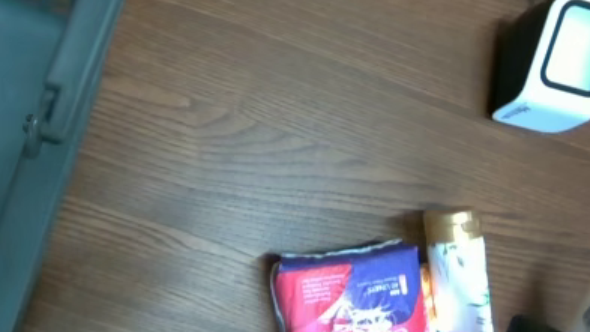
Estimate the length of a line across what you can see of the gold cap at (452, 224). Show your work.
True size ≈ 4.7 cm
Edges: (426, 227), (479, 222)
Apparent size = √((479 - 426)² + (227 - 222)²) = 53 px
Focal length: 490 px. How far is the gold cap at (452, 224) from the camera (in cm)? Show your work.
Distance from the camera = focal length · true size / apparent size = 490 · 4.7 / 53 = 43.5 cm
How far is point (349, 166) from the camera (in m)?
0.491
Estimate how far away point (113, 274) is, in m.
0.437
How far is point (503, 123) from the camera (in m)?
0.530
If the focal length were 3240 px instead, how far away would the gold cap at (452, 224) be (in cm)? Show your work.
Distance from the camera = focal length · true size / apparent size = 3240 · 4.7 / 53 = 287.3 cm
